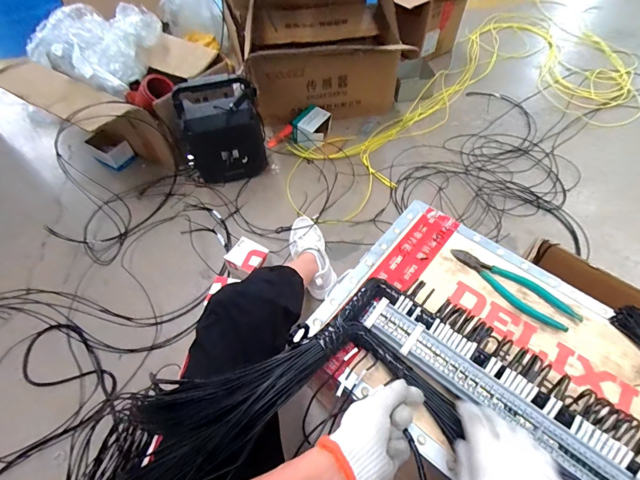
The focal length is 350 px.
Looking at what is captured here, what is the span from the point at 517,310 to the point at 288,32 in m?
1.289

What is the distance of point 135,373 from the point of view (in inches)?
32.92

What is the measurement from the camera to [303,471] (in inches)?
12.72

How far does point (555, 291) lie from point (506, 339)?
14.9 centimetres

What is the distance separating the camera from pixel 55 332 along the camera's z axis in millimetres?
876

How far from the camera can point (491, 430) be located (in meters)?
0.327

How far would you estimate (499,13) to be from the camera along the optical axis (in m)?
1.933

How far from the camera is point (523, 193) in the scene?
1146 mm

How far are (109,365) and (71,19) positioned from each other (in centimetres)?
102.4

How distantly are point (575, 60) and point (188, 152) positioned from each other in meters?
1.806

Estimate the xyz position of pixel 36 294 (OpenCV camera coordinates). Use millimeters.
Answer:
(-747, 144, 916)

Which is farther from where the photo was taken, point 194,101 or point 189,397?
point 194,101

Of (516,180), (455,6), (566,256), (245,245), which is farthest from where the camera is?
(455,6)

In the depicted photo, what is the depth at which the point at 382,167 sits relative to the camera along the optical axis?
47.16 inches

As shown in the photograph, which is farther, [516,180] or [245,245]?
[516,180]

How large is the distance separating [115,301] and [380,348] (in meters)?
0.802

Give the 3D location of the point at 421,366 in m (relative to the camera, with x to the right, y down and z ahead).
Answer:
(0.123, 0.152, 0.420)

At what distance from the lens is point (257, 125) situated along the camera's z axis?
3.454 ft

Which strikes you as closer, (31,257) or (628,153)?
(31,257)

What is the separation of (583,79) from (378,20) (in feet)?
3.234

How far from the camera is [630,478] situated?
34.9 centimetres

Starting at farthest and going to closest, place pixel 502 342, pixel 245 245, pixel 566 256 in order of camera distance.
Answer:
pixel 245 245, pixel 566 256, pixel 502 342

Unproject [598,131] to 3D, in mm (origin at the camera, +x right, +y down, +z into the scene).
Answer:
(1084, -422, 1351)
